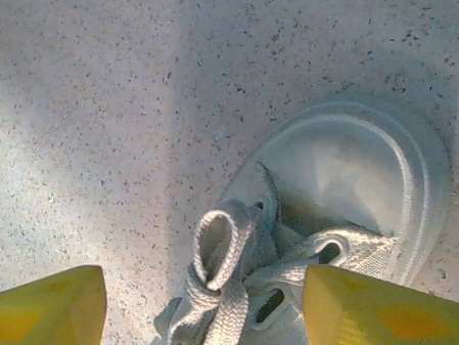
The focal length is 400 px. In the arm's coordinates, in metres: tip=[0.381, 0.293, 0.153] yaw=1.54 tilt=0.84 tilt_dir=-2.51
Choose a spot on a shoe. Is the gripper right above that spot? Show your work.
Shoe: pixel (347, 187)
Going straight down, the gripper lands at: (325, 249)
Offset right in the picture ≈ 0.010 m
Offset up in the picture ≈ 0.025 m
Picture right, in the arm's axes = (cos(yaw), sin(yaw)) = (cos(1.54), sin(1.54)) = (0.031, 1.000)
Picture up, in the arm's axes = (-sin(yaw), cos(yaw)) = (-1.000, 0.031)
Move = offset right × picture right + offset up × picture up = 0.010 × (0.031, 1.000) + 0.025 × (-1.000, 0.031) = (-0.025, 0.011) m
Goal = tip + move = (0.381, 0.293) + (-0.025, 0.011) = (0.356, 0.304) m
Length of the move = √((-0.025)² + 0.011²) = 0.027 m
Lined up (within 0.02 m)? 0.027 ≥ 0.02, so no
